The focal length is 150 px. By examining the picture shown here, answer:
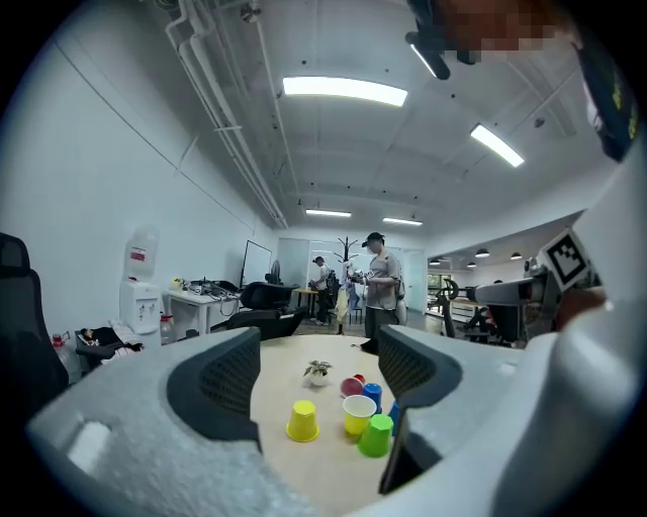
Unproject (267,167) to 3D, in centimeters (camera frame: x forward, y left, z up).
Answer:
(315.4, 126.9, 200.6)

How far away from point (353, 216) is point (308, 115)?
11.617ft

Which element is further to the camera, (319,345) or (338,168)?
(338,168)

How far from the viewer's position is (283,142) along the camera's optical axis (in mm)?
2708

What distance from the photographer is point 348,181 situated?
3939mm

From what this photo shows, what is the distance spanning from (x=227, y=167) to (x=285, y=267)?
333.6 cm

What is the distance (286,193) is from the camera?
4.384 metres

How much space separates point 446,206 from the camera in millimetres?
4129

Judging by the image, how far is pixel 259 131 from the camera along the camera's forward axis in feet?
7.117

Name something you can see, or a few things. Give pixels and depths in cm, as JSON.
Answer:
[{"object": "standing person", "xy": [382, 288], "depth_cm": 161.0}]

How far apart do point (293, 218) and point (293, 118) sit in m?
3.318

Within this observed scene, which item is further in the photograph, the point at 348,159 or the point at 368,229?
the point at 368,229

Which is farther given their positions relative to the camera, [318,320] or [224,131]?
[318,320]

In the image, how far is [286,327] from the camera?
83.5 centimetres

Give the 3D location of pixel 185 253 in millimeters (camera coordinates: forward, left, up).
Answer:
(1575, 1753, -8)

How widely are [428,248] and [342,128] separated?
4790 mm

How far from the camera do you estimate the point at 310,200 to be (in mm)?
4708

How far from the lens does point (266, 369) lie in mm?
467
